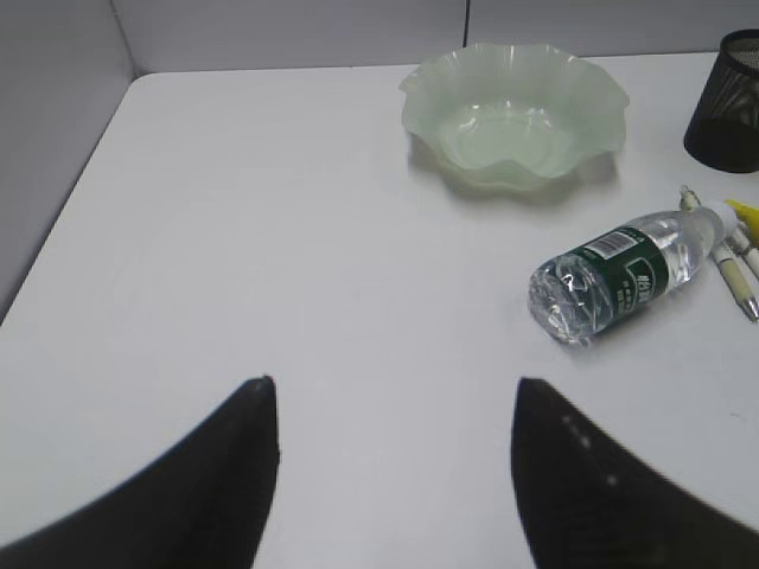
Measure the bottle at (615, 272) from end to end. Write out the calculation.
Physical span ≈ 16.9 cm
Edge pixels: (536, 320), (714, 213)
Span in the image = √((714 - 536)² + (320 - 213)²) = 208 px
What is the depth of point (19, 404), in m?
0.40
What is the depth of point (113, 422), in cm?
38.9
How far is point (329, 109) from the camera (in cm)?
64.4
